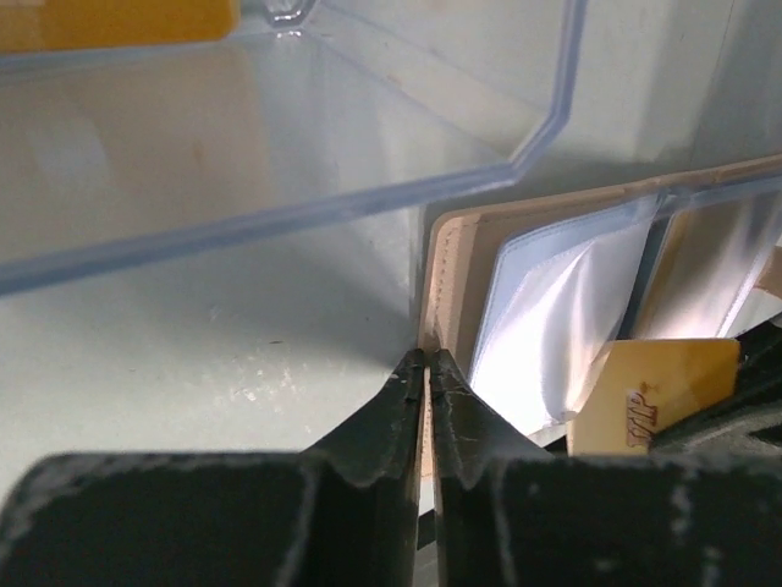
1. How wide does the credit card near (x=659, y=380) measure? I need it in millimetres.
roughly 46 mm
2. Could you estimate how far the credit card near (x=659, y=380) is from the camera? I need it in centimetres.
The depth is 17.5 cm.
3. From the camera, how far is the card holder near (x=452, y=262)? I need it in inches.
Roughly 5.3 in from the viewpoint.
